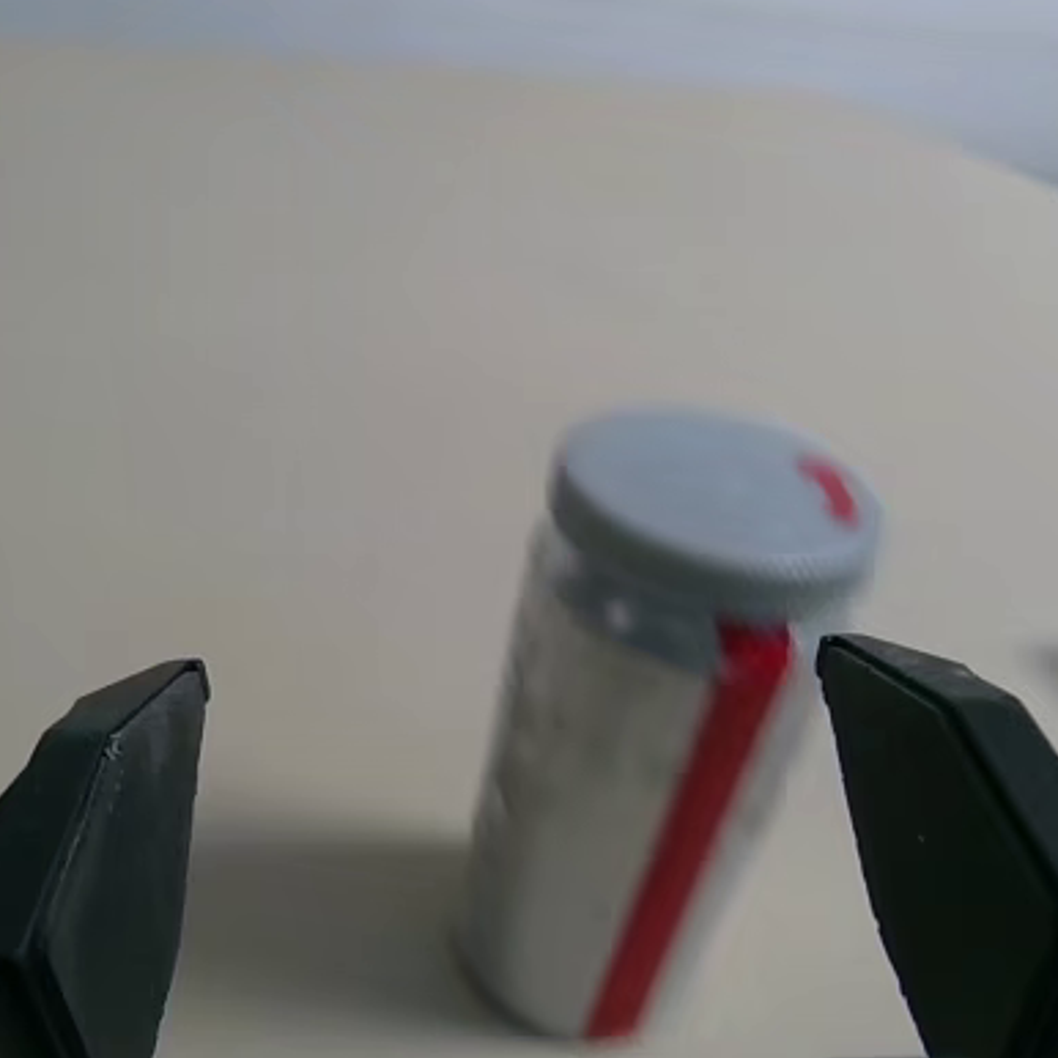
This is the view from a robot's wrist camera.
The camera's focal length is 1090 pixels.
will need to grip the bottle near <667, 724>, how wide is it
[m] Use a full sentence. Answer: Measured across, the bottle near <667, 724> comes to 0.046 meters.
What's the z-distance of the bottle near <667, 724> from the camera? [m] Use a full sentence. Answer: The depth of the bottle near <667, 724> is 0.158 meters.
